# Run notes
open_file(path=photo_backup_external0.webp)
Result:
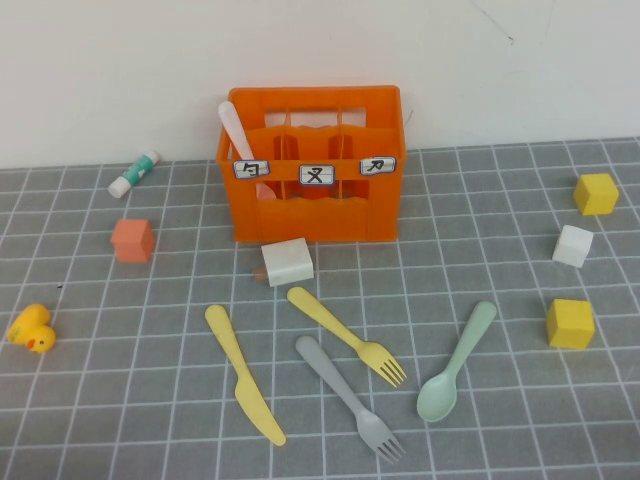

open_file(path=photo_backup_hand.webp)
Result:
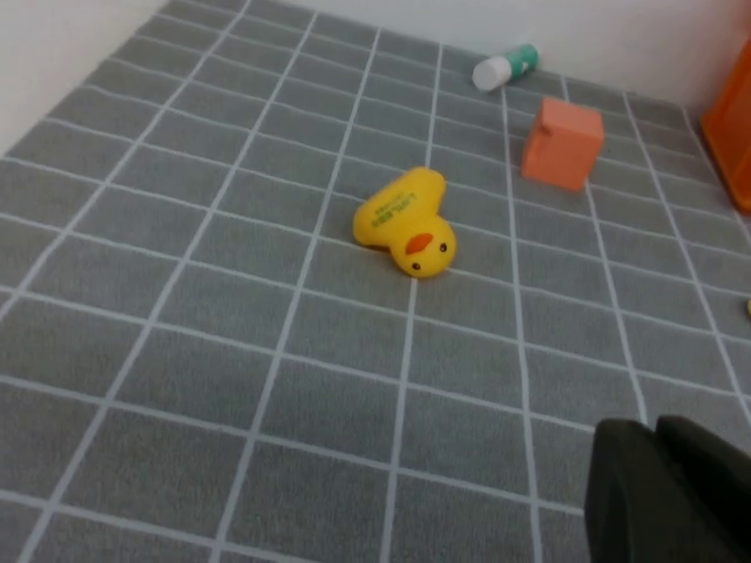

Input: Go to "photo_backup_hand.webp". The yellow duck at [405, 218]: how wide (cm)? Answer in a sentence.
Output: The yellow duck at [405, 218] is approximately 4.0 cm in width.
